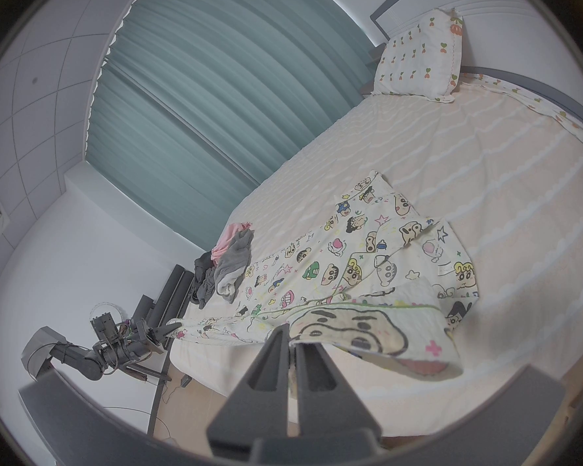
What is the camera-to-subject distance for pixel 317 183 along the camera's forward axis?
0.669 m

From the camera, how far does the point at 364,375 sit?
0.612 feet

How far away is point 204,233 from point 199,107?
170.7cm

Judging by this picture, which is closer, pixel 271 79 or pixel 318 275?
pixel 318 275

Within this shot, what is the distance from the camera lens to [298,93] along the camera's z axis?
1.172 m

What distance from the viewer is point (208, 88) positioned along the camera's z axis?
3.700ft

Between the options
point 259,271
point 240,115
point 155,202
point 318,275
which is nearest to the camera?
point 318,275

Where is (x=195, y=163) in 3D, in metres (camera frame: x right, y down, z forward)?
(-1.050, -0.765, 1.644)

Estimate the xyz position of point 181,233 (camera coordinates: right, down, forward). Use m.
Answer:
(-1.757, 0.006, 2.434)

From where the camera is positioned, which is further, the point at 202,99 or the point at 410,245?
the point at 202,99

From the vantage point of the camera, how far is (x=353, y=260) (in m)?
0.304

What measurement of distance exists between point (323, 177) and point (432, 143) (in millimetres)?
399

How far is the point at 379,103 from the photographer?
2.294 feet

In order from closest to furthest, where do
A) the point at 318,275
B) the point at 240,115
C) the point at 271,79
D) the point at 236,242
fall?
the point at 318,275 < the point at 236,242 < the point at 271,79 < the point at 240,115

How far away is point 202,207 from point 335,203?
6.771ft

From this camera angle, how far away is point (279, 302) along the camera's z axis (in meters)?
0.399

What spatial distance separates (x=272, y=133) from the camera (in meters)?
1.420

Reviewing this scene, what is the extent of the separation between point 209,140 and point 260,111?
1.931 feet

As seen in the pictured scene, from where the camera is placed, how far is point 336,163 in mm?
640

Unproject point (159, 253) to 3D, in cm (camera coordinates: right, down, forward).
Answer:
(-198.3, 29.9, 213.6)

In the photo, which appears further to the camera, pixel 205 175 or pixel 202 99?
pixel 205 175

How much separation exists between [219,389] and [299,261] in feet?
1.491

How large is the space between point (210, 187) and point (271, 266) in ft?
5.617
